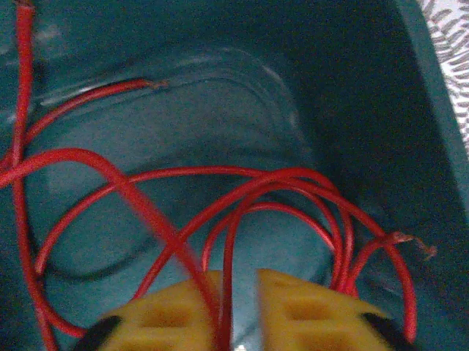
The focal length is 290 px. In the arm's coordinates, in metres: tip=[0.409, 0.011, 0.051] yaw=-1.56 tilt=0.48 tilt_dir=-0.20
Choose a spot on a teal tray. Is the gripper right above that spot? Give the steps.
Teal tray: at (352, 88)
Going straight down, the gripper lands at: (231, 258)
Offset right in the image ≈ 0.036 m
Offset up in the image ≈ 0.063 m
Image right, in the arm's axes = (cos(yaw), sin(yaw)) = (cos(-1.56), sin(-1.56)) = (0.011, -1.000)
Image up, in the arm's axes = (-sin(yaw), cos(yaw)) = (1.000, 0.011)
Move = offset right × image right + offset up × image up = 0.036 × (0.011, -1.000) + 0.063 × (1.000, 0.011) = (0.063, -0.035) m
Target = tip + move = (0.409, 0.011) + (0.063, -0.035) = (0.472, -0.024) m
Length of the move = √(0.063² + (-0.035)²) = 0.072 m
Lined up (within 0.02 m)? 0.072 ≥ 0.02, so no
